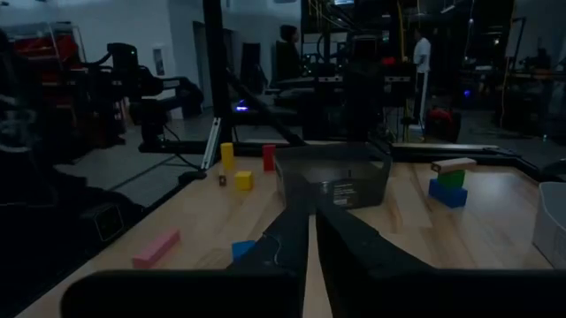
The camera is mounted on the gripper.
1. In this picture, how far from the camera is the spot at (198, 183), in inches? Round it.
25
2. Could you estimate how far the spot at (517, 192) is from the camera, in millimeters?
534
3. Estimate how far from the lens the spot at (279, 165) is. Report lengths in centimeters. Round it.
49
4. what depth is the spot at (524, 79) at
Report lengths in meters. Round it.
3.94
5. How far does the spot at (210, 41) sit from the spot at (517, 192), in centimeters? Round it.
74
